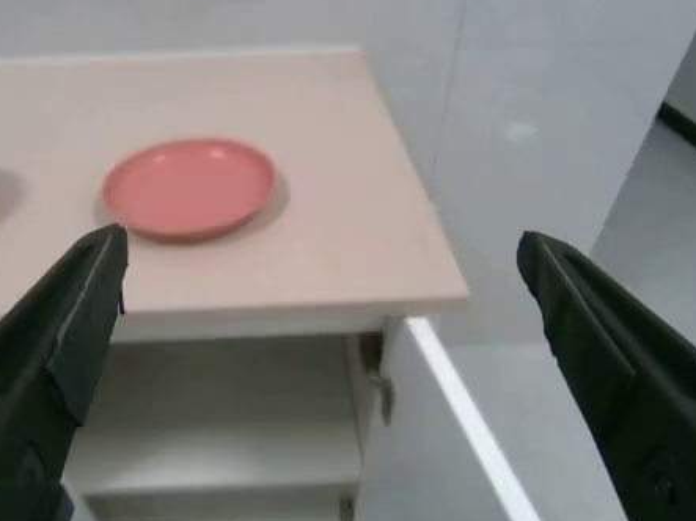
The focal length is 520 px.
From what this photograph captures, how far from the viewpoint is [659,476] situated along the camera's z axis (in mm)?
86

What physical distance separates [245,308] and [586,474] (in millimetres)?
1111

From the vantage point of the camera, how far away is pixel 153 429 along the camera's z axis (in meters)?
0.725

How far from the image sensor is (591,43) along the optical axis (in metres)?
0.939

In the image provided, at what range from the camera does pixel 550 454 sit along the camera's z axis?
1.257 meters

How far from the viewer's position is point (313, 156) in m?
0.618

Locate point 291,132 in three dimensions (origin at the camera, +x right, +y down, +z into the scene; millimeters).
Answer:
(-75, -167, 665)

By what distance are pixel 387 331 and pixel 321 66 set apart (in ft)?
1.654

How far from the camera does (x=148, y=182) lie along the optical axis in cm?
52.6

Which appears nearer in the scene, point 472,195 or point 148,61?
point 148,61

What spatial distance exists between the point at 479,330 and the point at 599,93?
0.659 metres

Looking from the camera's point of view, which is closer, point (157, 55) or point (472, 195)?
point (157, 55)

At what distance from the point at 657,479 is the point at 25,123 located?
75.8 cm

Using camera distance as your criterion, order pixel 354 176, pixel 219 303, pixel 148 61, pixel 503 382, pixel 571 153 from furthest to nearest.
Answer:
pixel 503 382 → pixel 571 153 → pixel 148 61 → pixel 354 176 → pixel 219 303

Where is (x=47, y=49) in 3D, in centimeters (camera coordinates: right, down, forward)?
(-49.2, -34.7, 78.6)

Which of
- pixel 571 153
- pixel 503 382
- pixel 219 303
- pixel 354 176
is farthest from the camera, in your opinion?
pixel 503 382

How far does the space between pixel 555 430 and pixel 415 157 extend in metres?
0.759

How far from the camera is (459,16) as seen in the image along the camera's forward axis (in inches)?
34.08

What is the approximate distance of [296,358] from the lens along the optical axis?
0.835 meters

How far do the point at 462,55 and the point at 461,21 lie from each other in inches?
2.34

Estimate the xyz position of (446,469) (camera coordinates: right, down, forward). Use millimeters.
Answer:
(75, 164, 414)

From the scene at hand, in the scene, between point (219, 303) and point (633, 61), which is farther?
point (633, 61)

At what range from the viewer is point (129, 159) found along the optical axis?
20.71 inches
